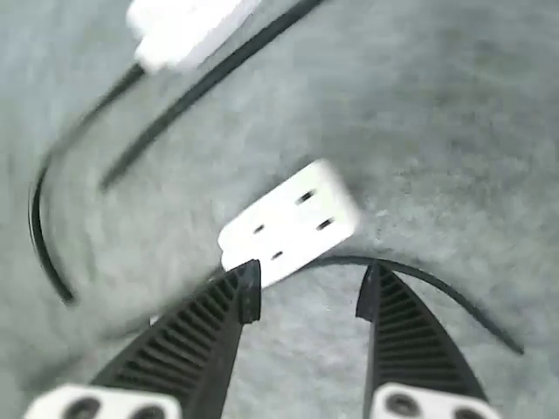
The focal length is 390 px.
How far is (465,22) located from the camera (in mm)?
150

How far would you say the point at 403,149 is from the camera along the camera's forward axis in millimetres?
159

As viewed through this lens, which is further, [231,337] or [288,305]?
[288,305]

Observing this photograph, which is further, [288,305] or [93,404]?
[288,305]

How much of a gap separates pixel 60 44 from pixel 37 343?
0.141 meters

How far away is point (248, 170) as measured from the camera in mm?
168

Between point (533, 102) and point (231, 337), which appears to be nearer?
point (231, 337)

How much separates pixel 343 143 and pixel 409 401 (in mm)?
107

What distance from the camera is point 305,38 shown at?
15.7 centimetres

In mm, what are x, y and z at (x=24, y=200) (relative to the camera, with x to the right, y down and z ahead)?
(-122, -4, 183)

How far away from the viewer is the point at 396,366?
0.285 feet

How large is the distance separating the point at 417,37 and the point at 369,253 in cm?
8.7

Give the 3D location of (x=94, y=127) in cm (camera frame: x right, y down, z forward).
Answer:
(-8.5, -3.6, 17.3)

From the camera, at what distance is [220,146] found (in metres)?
0.168

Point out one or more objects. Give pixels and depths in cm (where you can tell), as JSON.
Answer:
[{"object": "white outlet socket", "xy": [292, 219], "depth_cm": 15.1}, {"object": "grey table", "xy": [454, 131], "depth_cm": 15.6}, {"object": "black cable", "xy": [451, 291]}]

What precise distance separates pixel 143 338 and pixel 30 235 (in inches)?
5.11

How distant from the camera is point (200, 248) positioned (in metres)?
0.176

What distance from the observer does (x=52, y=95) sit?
0.569ft
